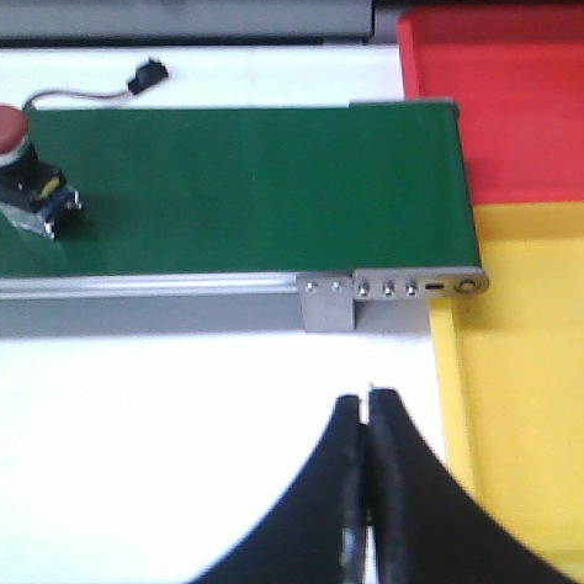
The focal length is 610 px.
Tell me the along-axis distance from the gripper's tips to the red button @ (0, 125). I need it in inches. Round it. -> 9 inches
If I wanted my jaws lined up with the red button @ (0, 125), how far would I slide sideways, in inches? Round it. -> 8 inches to the left
